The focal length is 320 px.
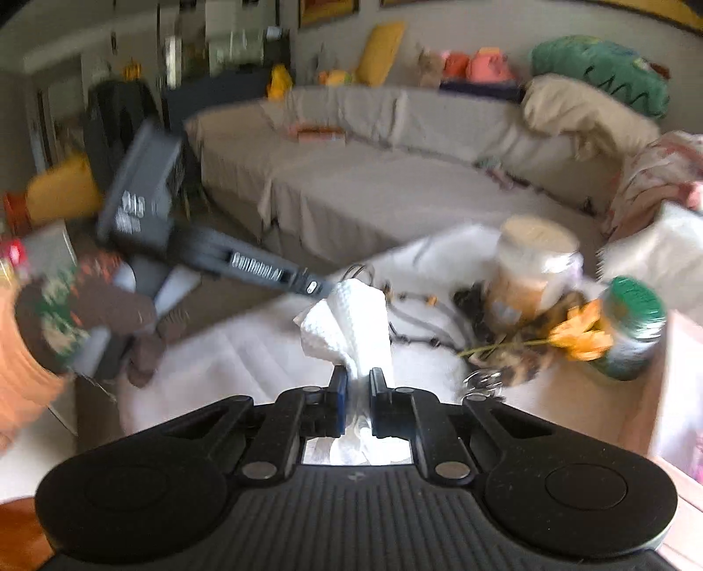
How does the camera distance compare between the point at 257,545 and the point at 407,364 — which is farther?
the point at 407,364

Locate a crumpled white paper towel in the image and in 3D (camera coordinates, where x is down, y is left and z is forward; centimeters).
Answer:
(352, 325), at (1.2, 0.1, 12.9)

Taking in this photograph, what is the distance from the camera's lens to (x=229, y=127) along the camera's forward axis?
1761mm

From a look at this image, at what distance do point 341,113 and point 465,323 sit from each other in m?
1.577

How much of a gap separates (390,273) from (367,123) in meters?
1.293

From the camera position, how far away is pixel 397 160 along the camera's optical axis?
3.523ft

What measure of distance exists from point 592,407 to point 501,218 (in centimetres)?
54.9

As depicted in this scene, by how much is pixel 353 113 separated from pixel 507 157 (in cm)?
85.7

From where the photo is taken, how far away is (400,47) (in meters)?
1.267

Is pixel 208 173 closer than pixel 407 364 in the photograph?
No

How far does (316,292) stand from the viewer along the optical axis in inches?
9.18

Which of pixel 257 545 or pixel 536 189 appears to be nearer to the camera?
pixel 257 545

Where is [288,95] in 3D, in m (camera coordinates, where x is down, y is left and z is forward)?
(-1.324, 0.447, 1.850)

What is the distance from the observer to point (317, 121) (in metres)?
1.692

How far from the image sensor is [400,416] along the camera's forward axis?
0.092 m

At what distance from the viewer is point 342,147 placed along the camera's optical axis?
1259 millimetres

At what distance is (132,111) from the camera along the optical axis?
1411 millimetres

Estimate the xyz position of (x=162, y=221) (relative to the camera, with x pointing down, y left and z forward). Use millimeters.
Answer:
(-45, 118, 171)
